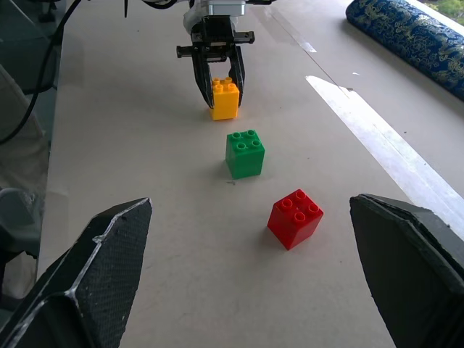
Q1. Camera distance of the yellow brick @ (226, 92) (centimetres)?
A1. 32.8 cm

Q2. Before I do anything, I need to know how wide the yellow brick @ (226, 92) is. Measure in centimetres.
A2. 2.8 cm

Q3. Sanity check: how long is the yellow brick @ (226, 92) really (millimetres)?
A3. 48 mm

